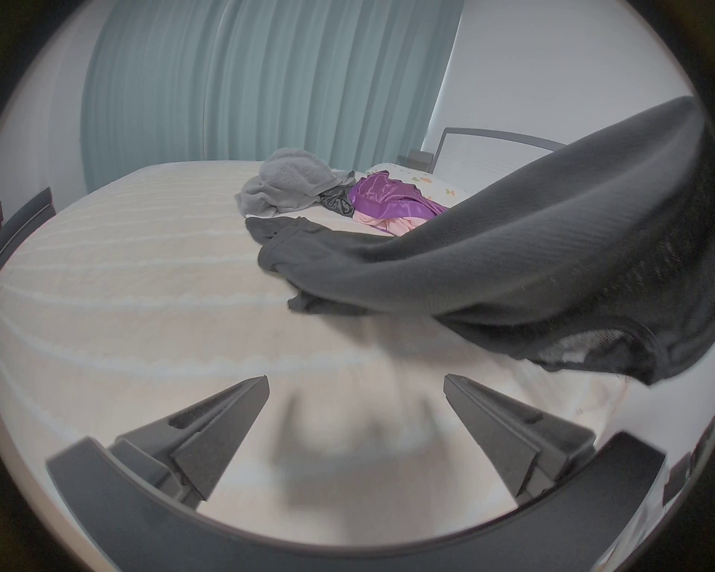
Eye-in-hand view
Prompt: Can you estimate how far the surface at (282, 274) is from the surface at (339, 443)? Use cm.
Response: 17.3cm

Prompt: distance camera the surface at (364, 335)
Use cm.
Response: 18.7cm

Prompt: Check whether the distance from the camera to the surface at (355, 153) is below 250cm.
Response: Yes

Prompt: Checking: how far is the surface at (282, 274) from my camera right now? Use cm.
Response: 20.9cm

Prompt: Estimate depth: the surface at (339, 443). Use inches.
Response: 4.3in

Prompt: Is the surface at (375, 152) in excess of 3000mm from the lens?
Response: No

